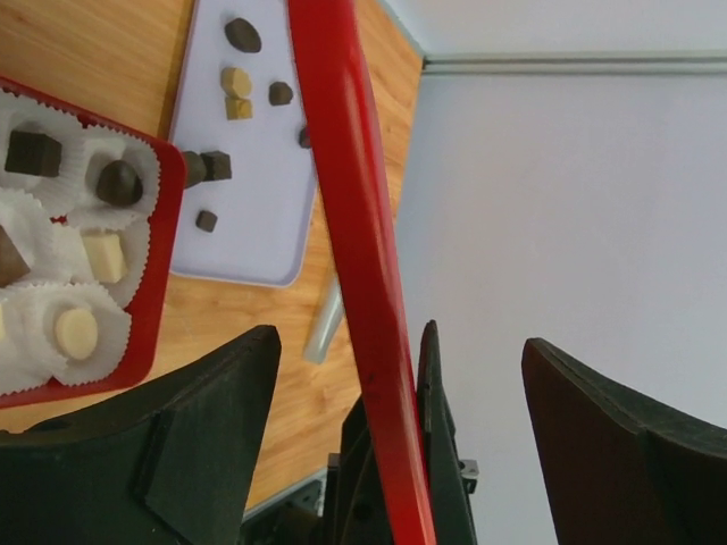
<question>How much do the fingers need to go left or right to get in line with the tray at pixel [145, 307]?</question>
<answer>Left by 20.0 cm.</answer>
<question>Distance from the end of the fingers to the dark square at pixel [35, 148], please.</question>
<answer>29.5 cm.</answer>
<question>tcp to the tray at pixel [145, 307] along the approach axis, how far</question>
<answer>14.0 cm.</answer>
